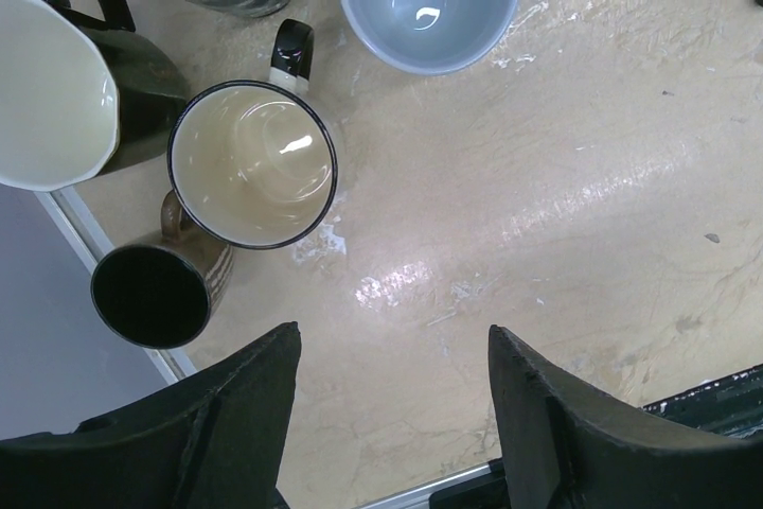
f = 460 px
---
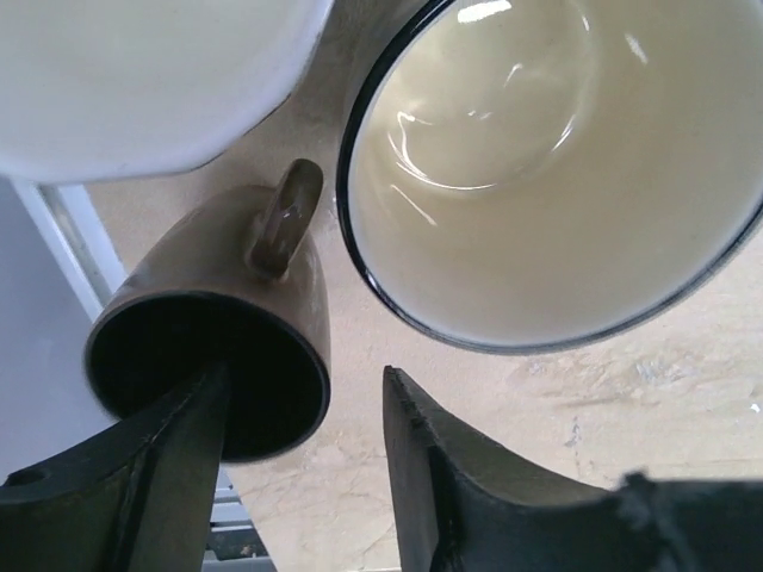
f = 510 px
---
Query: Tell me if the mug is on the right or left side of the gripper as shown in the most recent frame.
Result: Right.
